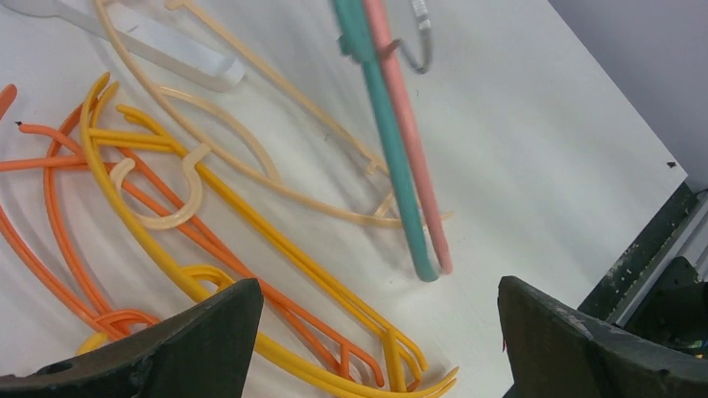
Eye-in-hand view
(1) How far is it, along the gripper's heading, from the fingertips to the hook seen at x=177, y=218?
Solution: 13.3 cm
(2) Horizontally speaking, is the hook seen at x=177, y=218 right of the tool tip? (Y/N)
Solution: N
